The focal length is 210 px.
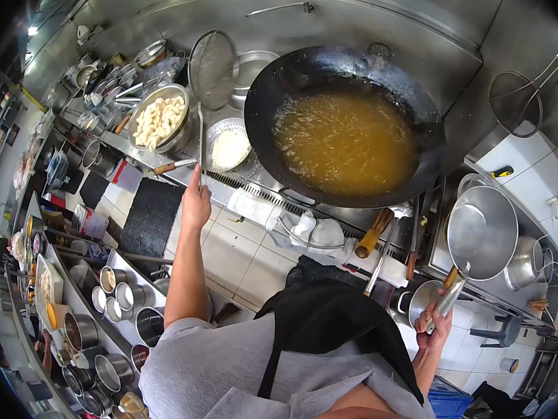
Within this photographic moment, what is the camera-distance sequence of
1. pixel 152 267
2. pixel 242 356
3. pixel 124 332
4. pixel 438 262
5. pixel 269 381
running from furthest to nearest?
pixel 152 267
pixel 124 332
pixel 438 262
pixel 242 356
pixel 269 381

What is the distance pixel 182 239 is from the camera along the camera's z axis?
40.1cm

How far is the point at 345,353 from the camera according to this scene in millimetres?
233

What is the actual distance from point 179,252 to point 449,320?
59.7 centimetres

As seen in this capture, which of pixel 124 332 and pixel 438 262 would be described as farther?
pixel 124 332

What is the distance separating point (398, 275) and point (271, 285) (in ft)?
3.171

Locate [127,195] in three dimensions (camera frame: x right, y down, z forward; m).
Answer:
(-1.638, -0.150, 1.889)

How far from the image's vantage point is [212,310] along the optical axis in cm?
124.0

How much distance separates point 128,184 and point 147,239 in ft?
2.163

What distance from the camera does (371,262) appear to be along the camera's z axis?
0.687 meters

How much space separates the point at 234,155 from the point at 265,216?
294mm

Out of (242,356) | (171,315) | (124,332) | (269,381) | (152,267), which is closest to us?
(269,381)

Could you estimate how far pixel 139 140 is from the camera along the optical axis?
808mm

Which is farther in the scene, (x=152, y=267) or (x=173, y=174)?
(x=152, y=267)

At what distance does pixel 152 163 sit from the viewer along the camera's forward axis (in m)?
0.926

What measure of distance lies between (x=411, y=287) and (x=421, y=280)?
71 millimetres

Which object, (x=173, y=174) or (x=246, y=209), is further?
(x=173, y=174)

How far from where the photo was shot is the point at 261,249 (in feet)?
5.069

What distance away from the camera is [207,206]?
43.7 centimetres

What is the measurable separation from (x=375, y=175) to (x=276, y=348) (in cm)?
57.6

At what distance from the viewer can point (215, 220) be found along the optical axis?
5.412 ft

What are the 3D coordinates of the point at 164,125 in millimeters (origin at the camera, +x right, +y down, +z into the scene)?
(-518, -377, 810)

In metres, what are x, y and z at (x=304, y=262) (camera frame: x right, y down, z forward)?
(0.179, 0.381, 1.491)
